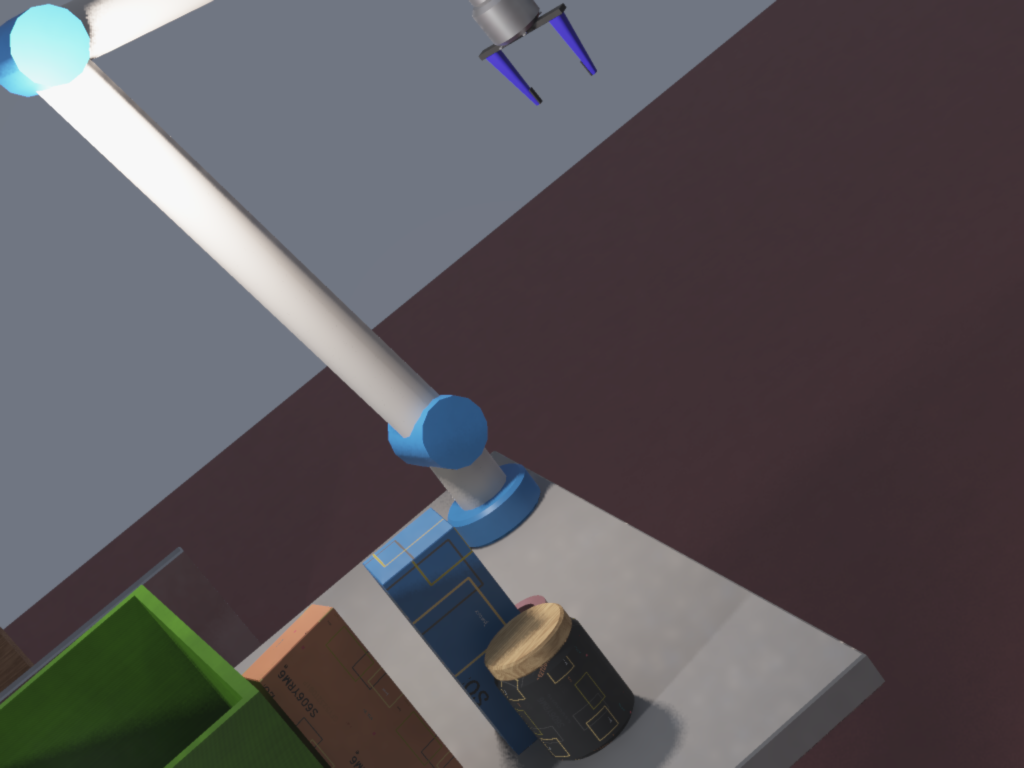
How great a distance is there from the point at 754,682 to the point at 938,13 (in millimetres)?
4269

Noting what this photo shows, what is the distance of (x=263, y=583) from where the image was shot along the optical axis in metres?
5.104

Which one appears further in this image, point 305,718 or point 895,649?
point 895,649

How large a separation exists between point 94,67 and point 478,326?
387.2 cm

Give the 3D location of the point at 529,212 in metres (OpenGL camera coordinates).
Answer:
(0.053, 0.519, -6.358)

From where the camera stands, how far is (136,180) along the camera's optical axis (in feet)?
6.273

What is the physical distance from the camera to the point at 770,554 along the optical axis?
366.3 cm

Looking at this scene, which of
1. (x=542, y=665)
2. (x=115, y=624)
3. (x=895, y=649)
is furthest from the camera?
(x=895, y=649)

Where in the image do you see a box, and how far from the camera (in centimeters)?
(452, 611), 164.4 centimeters

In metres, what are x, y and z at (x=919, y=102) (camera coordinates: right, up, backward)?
(0.984, 0.680, -5.074)

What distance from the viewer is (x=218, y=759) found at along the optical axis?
1.500m

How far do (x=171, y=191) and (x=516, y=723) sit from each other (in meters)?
0.594

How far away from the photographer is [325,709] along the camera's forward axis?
165.1 centimetres

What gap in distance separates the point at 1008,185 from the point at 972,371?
0.726m

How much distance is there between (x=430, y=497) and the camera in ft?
16.058

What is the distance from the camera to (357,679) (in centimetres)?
166.6

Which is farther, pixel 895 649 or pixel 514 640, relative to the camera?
pixel 895 649

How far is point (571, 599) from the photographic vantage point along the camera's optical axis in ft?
6.094
